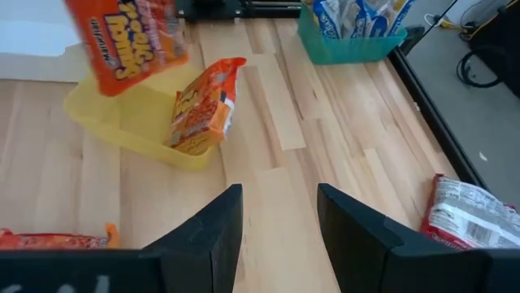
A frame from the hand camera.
Is the orange-red packet at pixel (205, 102) located on the left relative to the gripper in this image?
yes

How much left-right adjustment before the fingers are lined up with the orange-edged packet at pixel (131, 31)? Tell me briefly.
Probably 5.3 inches left.

The orange-edged packet at pixel (131, 31) — how far ahead of the fingertips along the approach axis? Tell me briefly.
The orange-edged packet at pixel (131, 31): 7.3 inches.

Check whether the translucent yellow plastic bin at pixel (127, 118) lies right of the TCP.
no

Is the translucent yellow plastic bin at pixel (127, 118) still farther away than 22 inches along the line the tool tip is pointing?
no

